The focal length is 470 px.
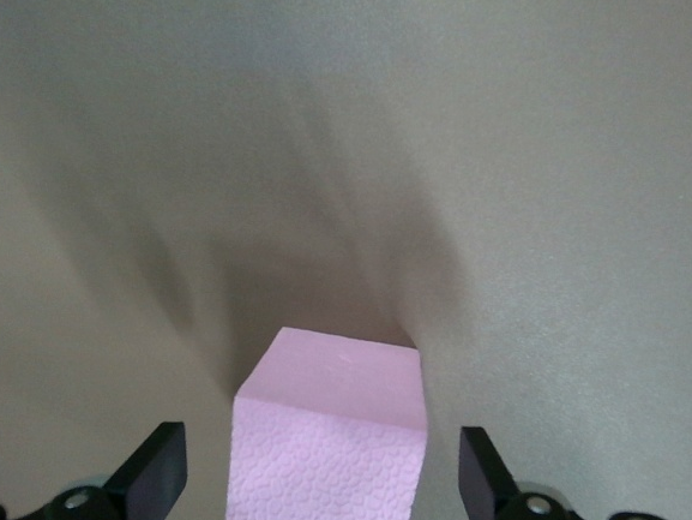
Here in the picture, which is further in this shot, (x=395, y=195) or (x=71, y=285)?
(x=71, y=285)

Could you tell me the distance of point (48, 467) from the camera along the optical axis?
0.758 feet

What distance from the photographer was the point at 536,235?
0.590ft

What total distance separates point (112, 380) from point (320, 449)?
127 mm

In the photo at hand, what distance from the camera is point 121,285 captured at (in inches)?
8.06

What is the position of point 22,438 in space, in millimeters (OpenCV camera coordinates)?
(-161, 89, 229)

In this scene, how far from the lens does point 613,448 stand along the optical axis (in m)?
0.19

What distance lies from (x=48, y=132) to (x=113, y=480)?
149 mm

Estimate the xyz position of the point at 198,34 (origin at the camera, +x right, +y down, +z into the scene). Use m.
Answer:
(-0.056, -0.086, 0.179)

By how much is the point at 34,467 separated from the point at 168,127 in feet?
0.61

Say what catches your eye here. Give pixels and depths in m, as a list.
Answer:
- pink block [326,459]: 0.141 m

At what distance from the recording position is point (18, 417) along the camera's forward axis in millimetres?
226

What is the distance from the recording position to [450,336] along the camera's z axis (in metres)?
0.19

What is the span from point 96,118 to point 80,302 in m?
0.08

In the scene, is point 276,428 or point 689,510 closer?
point 276,428

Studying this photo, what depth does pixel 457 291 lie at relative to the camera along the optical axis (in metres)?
0.19

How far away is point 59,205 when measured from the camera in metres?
0.20

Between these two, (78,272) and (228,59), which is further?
(78,272)
